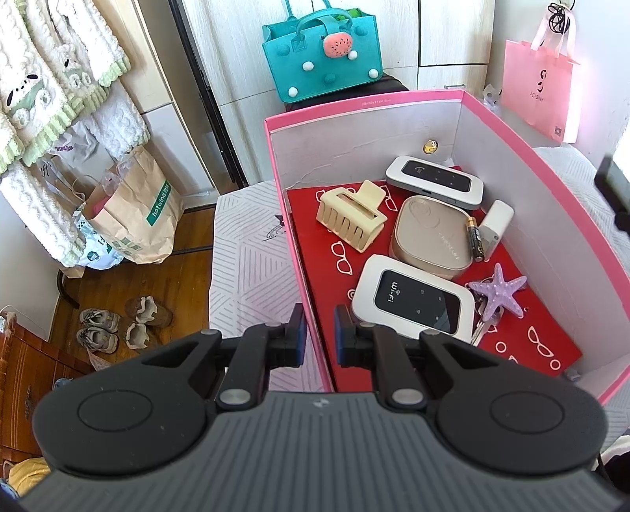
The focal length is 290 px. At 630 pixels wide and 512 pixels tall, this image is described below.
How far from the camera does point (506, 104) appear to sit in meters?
0.803

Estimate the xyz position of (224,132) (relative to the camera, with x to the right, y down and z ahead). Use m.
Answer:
(-0.330, -0.385, 0.942)

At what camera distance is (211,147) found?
115.4 centimetres

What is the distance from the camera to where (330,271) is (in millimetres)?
234

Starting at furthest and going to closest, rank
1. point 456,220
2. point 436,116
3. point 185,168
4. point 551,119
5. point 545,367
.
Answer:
point 185,168 > point 551,119 > point 436,116 > point 456,220 > point 545,367

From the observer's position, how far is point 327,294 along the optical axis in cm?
22.2

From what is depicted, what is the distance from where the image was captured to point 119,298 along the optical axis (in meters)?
1.042

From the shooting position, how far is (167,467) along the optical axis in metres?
0.036

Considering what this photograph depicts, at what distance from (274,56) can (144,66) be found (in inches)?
20.48

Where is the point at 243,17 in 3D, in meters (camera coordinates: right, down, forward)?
(-0.215, -0.643, 0.638)

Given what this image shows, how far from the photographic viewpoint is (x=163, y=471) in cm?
3.5

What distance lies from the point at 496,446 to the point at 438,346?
0.040m

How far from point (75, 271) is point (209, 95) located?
910 millimetres

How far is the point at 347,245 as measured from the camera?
9.88 inches

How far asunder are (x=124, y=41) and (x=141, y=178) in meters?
0.492

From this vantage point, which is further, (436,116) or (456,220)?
(436,116)

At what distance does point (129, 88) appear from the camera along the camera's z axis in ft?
2.530

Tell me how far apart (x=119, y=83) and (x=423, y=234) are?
1.040m

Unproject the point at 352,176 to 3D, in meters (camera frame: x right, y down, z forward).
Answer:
(0.036, -0.070, 0.307)

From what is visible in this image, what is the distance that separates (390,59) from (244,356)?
104.6 centimetres

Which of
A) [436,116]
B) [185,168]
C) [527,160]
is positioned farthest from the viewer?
[185,168]

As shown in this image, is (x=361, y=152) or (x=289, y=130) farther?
(x=361, y=152)
